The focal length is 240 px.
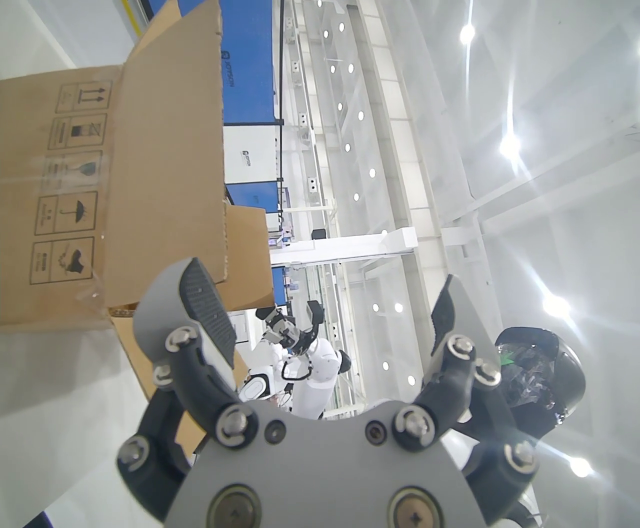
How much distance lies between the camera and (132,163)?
6.88 inches

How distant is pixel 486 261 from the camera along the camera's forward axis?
4.221 m

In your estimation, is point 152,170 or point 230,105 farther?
point 230,105

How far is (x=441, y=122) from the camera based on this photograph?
173.39 inches

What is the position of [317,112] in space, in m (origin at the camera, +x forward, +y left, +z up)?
(6.745, 0.264, 4.340)

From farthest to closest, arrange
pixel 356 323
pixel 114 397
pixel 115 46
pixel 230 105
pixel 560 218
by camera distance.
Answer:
1. pixel 356 323
2. pixel 560 218
3. pixel 230 105
4. pixel 115 46
5. pixel 114 397

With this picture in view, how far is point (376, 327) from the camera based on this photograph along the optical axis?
638.4 centimetres

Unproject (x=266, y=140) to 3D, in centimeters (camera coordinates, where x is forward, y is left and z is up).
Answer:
(311.8, 79.4, 162.6)

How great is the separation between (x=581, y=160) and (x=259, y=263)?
4.360 metres

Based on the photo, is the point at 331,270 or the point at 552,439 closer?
the point at 552,439

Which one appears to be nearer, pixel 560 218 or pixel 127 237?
pixel 127 237

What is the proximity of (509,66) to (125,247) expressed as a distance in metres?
5.202

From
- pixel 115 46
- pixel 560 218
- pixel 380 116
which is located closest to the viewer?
pixel 115 46

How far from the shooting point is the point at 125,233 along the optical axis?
0.175 metres

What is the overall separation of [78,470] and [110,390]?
0.113 metres

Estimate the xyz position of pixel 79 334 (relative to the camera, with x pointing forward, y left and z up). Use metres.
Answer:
(0.318, 0.352, -0.100)

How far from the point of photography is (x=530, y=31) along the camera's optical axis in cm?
290.9

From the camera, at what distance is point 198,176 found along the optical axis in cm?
14.5

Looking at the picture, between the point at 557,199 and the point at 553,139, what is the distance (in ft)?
2.722

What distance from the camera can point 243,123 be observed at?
9.195 feet

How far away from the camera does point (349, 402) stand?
21.554ft

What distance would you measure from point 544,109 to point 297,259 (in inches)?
203.07

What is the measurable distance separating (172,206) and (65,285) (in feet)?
0.381
